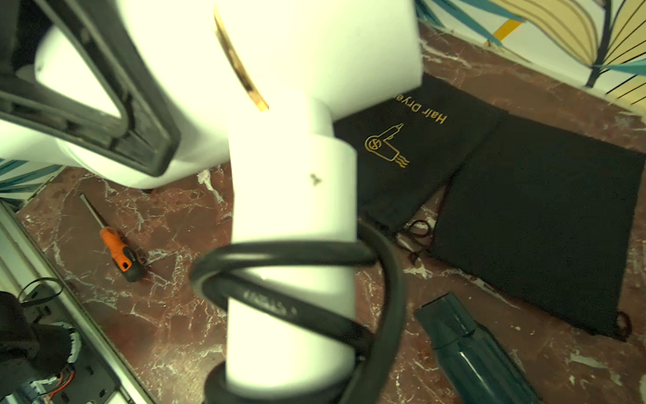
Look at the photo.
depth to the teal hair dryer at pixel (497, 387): 12 inches
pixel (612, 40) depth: 19 inches
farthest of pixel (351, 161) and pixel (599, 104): pixel (599, 104)
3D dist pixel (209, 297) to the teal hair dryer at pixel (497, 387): 13 inches
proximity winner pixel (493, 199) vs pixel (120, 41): pixel (120, 41)
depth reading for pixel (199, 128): 3 inches
